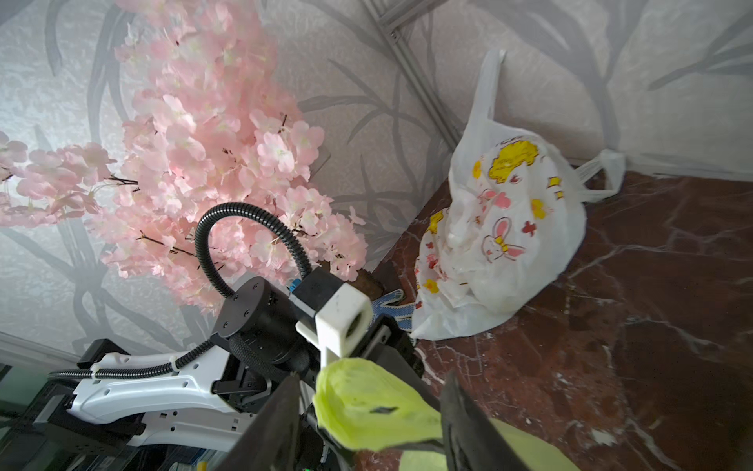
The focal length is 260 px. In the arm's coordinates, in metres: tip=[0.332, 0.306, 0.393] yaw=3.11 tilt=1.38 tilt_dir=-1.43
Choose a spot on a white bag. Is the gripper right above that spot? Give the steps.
White bag: at (529, 253)
Spot straight below the gripper: below the image
Offset right in the image ≈ 0.069 m
Offset up in the image ≈ 0.227 m
Image right, in the arm's axes = (cos(yaw), sin(yaw)) = (cos(3.11), sin(3.11)) = (-1.000, 0.032)
Image up, in the arm's axes = (-sin(yaw), cos(yaw)) = (-0.032, -1.000)
Move = offset right × image right + offset up × image up = 0.069 × (-1.000, 0.032) + 0.227 × (-0.032, -1.000) = (-0.076, -0.225) m
Target = tip + move = (0.332, 0.306) + (-0.076, -0.225) = (0.256, 0.081) m
Length of the move = √((-0.076)² + (-0.225)²) = 0.237 m
Lined up (within 0.02 m)? 0.237 ≥ 0.02, so no
